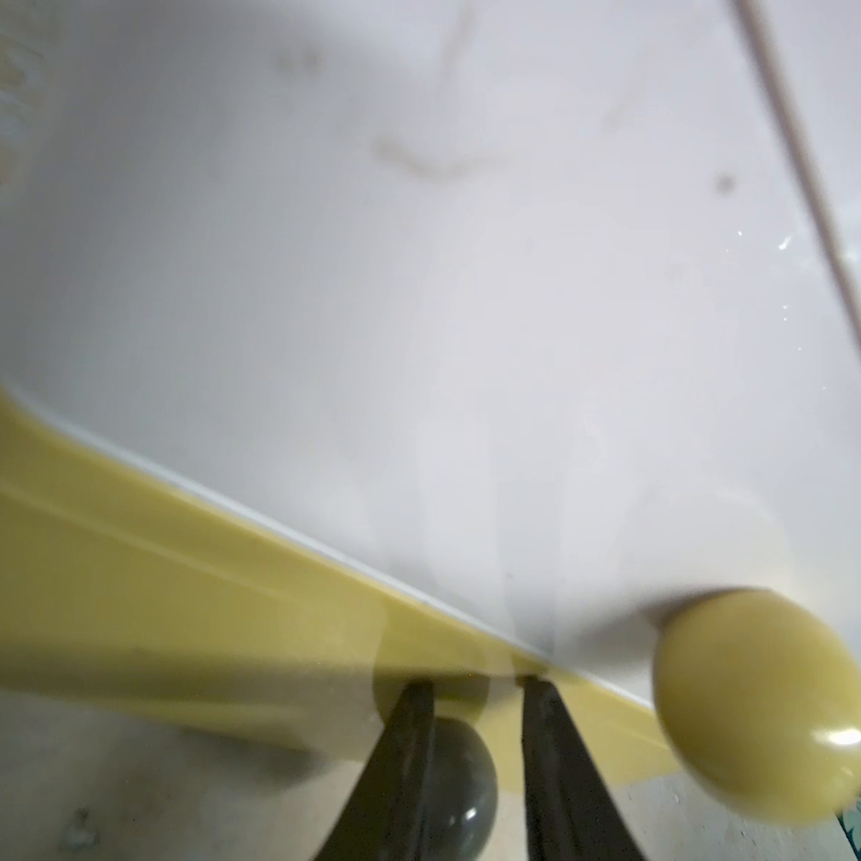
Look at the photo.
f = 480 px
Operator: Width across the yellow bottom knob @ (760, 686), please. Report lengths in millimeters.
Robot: 26 millimeters
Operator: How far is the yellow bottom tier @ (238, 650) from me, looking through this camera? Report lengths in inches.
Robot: 2.8 inches
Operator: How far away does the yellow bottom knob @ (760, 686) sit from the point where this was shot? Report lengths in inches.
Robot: 2.4 inches
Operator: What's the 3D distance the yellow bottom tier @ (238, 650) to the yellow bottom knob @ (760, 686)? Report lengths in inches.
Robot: 2.8 inches
